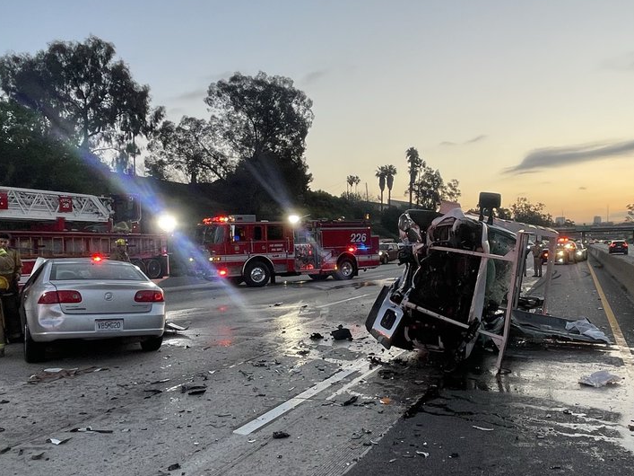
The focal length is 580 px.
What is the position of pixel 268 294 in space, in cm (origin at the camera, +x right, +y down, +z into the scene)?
(-148, 177, 1825)

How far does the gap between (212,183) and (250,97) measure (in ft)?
32.8

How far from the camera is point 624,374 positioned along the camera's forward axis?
6.90 metres

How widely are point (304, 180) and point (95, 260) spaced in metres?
55.5

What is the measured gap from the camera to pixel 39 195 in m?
17.0

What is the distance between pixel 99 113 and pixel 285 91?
1851 cm

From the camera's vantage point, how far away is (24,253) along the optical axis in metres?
15.4

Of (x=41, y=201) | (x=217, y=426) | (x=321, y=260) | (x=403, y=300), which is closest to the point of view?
(x=217, y=426)

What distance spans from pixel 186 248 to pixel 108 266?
14357mm

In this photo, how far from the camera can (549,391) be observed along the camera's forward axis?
615 cm

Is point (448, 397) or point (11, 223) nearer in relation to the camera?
point (448, 397)

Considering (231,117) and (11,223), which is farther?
(231,117)

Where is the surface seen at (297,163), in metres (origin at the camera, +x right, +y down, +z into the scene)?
(-2.00, -7.87, 62.79)

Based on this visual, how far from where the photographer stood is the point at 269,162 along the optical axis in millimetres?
61617

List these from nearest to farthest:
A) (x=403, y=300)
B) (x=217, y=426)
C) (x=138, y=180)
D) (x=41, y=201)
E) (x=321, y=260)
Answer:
(x=217, y=426)
(x=403, y=300)
(x=41, y=201)
(x=321, y=260)
(x=138, y=180)

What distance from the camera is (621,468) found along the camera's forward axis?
3.98m

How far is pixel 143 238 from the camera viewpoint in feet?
67.3

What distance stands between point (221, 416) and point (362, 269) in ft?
72.0

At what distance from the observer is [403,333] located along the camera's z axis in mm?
7673

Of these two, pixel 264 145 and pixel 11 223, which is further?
pixel 264 145

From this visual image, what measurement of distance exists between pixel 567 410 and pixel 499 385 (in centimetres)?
107

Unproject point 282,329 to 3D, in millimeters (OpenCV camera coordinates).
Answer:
(-628, 1680, 10694)

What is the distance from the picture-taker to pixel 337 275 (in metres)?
24.7
